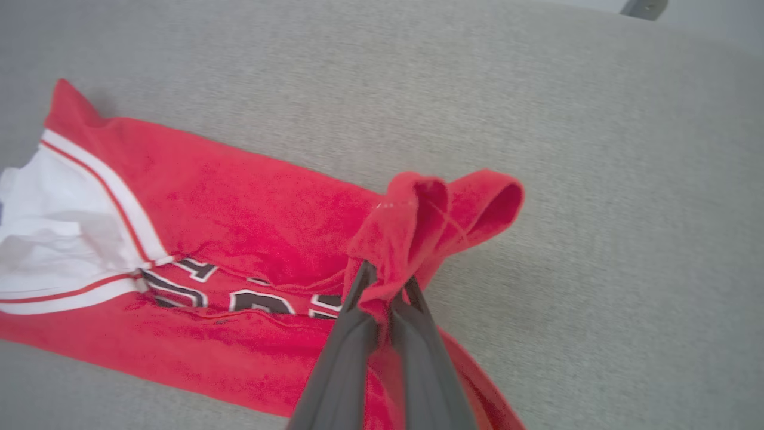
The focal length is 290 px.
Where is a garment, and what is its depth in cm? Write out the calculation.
Pixel: (187, 246)
Opposite edges: (217, 397), (268, 157)
Size in pixels = √((268 - 217)² + (397 - 157)²) = 245 px
True size ≈ 15.5 cm
Distance = focal length · true size / size in pixels = 290 · 15.5 / 245 = 18.3 cm
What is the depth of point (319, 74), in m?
0.24
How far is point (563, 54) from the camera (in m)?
0.24
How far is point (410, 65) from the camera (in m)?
0.24
